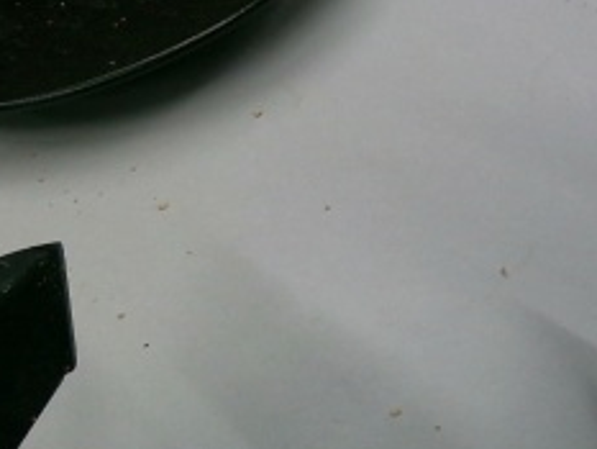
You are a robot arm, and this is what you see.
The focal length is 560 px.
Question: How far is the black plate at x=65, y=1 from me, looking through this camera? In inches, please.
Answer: around 8.0 in

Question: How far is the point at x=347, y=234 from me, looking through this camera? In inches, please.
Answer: around 5.3 in

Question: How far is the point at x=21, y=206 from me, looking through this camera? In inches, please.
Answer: around 6.3 in

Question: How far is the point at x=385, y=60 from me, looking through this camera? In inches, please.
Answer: around 6.6 in

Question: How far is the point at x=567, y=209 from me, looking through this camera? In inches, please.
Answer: around 5.0 in

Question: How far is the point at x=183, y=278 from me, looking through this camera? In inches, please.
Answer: around 5.4 in

